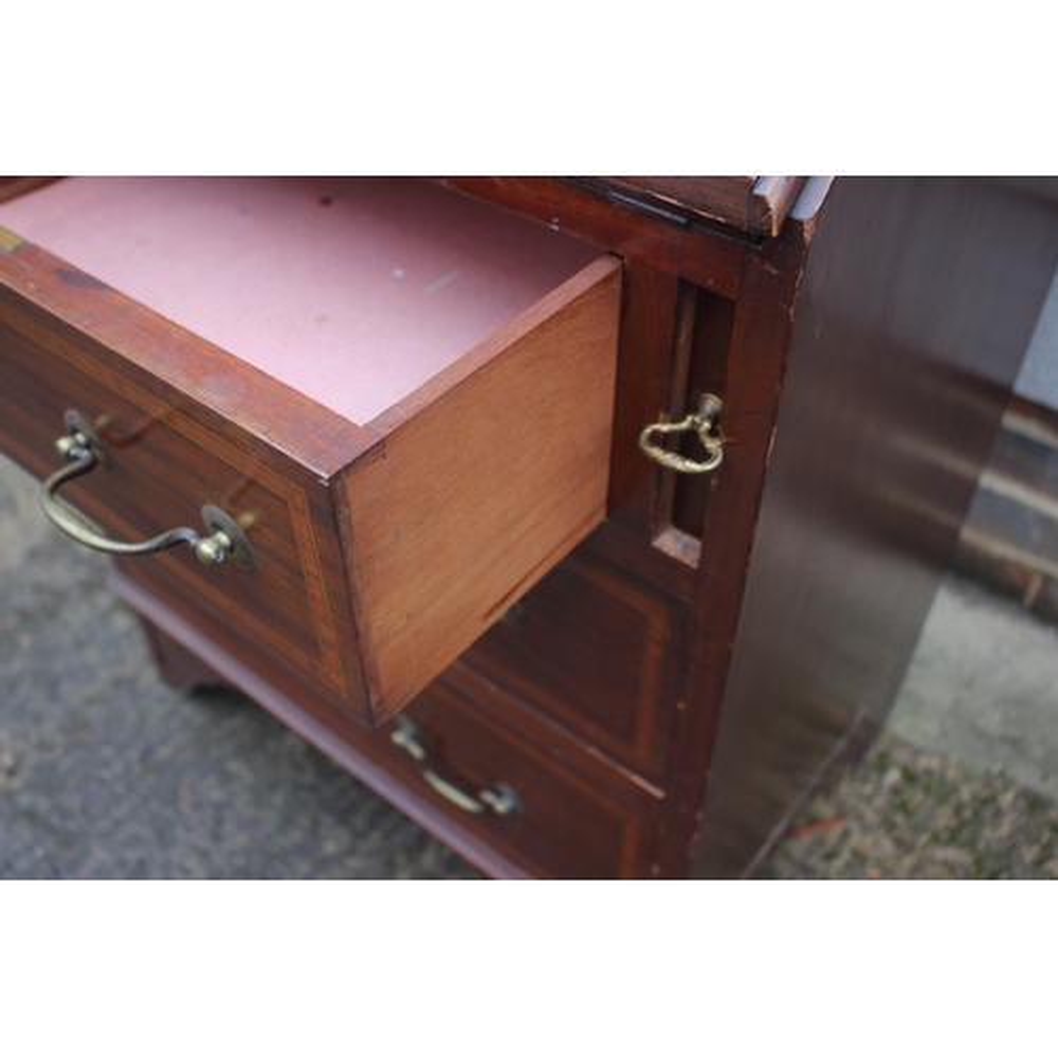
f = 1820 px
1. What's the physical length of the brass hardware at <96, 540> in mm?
100 mm
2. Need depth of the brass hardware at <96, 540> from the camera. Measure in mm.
827 mm
